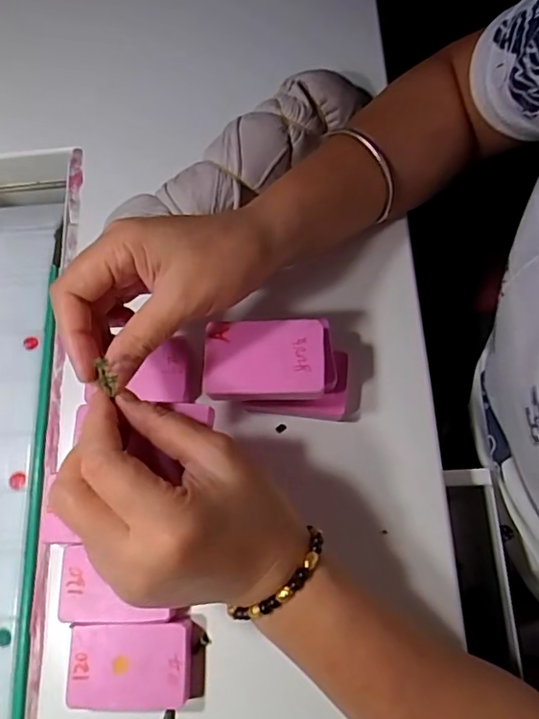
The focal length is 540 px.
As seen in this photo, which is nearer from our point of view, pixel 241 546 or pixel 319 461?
pixel 241 546

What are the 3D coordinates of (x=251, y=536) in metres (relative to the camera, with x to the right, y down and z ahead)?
(-0.008, 0.077, 0.236)

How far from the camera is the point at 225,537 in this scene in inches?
8.99

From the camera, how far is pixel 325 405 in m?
0.343

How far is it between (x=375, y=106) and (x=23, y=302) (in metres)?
0.279

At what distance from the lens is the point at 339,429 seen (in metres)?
0.355

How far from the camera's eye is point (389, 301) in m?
0.375

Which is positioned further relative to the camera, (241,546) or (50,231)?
(50,231)

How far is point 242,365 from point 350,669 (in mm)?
164

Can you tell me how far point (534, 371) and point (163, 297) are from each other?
0.659 feet

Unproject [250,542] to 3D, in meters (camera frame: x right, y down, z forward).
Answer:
(-0.008, 0.080, 0.236)

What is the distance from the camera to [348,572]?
327 millimetres

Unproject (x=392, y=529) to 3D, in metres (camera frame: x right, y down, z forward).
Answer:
(0.077, 0.106, 0.338)

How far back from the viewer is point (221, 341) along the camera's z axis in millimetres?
321

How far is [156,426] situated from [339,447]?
0.142 m

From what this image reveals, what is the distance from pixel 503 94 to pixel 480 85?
20 millimetres

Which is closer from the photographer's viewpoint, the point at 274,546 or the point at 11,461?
the point at 274,546

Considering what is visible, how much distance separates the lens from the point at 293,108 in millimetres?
384

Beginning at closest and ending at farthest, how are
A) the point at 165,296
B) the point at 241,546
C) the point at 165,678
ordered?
the point at 241,546
the point at 165,296
the point at 165,678

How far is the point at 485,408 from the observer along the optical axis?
0.402 metres

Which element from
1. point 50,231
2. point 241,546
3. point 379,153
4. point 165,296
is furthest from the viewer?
point 50,231

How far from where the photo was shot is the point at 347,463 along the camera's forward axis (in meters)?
0.351
